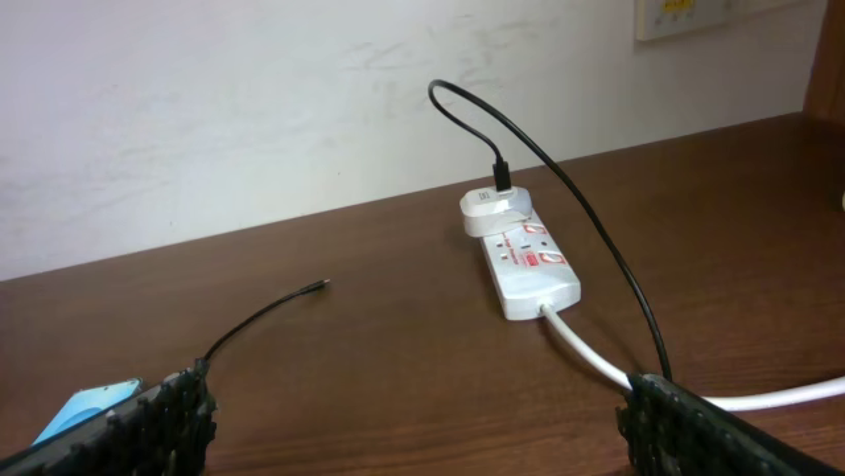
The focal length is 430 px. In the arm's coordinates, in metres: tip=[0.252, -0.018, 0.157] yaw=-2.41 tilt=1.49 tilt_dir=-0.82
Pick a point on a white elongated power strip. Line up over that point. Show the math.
White elongated power strip: pixel (535, 278)
Spot straight below the gripper: below the image
Offset right in the image: about 0.066 m
Offset up in the image: about 0.227 m
Image right, in the arm's axes = (cos(yaw), sin(yaw)) = (cos(-2.41), sin(-2.41)) = (-0.744, -0.668)
Image up, in the arm's axes = (-sin(yaw), cos(yaw)) = (0.668, -0.744)
Move = offset right * image right + offset up * image up = 0.066 * (-0.744, -0.668) + 0.227 * (0.668, -0.744) = (0.103, -0.213) m
Target = tip + move = (0.252, -0.018) + (0.103, -0.213) = (0.355, -0.231) m
Length of the move = sqrt(0.103^2 + (-0.213)^2) = 0.237 m
Lined up before moving (within 0.02 m)? 0.237 >= 0.02, so no
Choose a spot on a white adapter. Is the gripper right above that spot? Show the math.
White adapter: pixel (497, 210)
Spot straight below the gripper: below the image
Offset right in the image: about 0.049 m
Offset up in the image: about 0.311 m
Image right, in the arm's axes = (cos(yaw), sin(yaw)) = (cos(-2.41), sin(-2.41)) = (-0.744, -0.668)
Image up, in the arm's axes = (-sin(yaw), cos(yaw)) = (0.668, -0.744)
Move = offset right * image right + offset up * image up = 0.049 * (-0.744, -0.668) + 0.311 * (0.668, -0.744) = (0.171, -0.264) m
Target = tip + move = (0.252, -0.018) + (0.171, -0.264) = (0.423, -0.282) m
Length of the move = sqrt(0.171^2 + (-0.264)^2) = 0.315 m
Lined up (within 0.02 m)? 0.315 >= 0.02, so no
